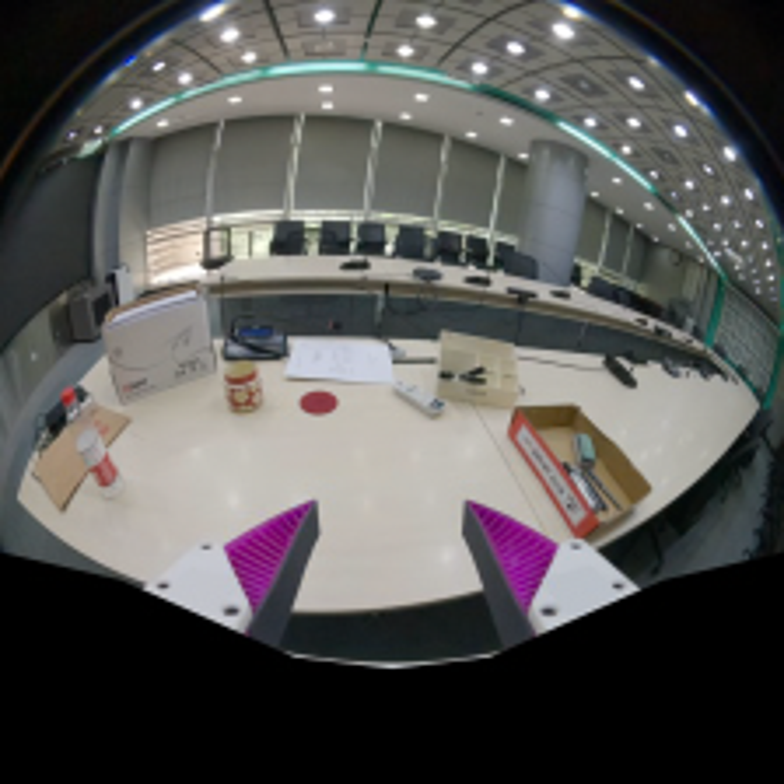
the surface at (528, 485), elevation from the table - 0.0 in
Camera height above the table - 16.7 in
